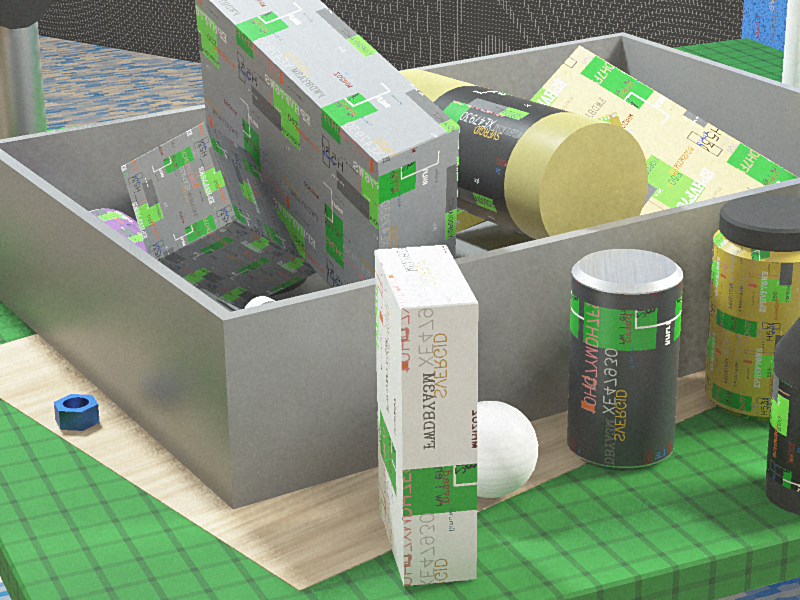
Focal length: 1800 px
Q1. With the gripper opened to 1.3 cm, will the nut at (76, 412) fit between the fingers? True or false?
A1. false

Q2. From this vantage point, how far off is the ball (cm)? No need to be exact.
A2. ~103 cm

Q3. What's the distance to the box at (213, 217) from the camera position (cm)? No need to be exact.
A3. ~116 cm

